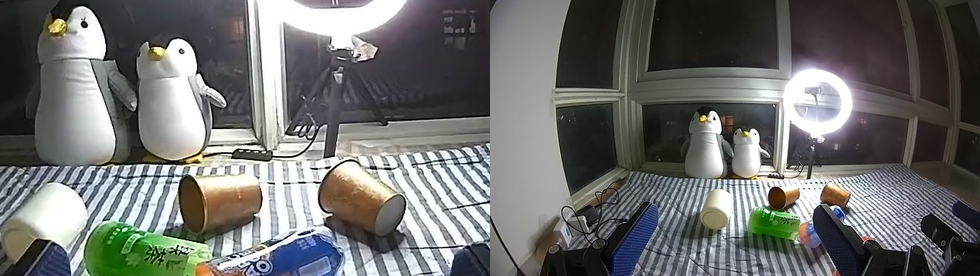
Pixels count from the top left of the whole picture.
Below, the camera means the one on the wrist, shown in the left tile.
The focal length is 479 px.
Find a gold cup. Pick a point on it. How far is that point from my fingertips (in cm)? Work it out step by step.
Where the fingertips would meet: pixel (262, 240), depth ≈ 12.9 cm
Gold cup: pixel (219, 202), depth ≈ 54.2 cm
Forward = object depth − fingertip depth = 54.2 − 12.9 = 41.3 cm
Right of the fingertips ≈ -4.5 cm
Down from the fingertips ≈ 7.1 cm
Straight-line distance = √(forward² + right² + down²) = √(41.3² + (-4.5)² + 7.1²) = 42.1 cm
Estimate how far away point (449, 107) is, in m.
0.89
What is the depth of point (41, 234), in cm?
45.9
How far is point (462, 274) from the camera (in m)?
0.10
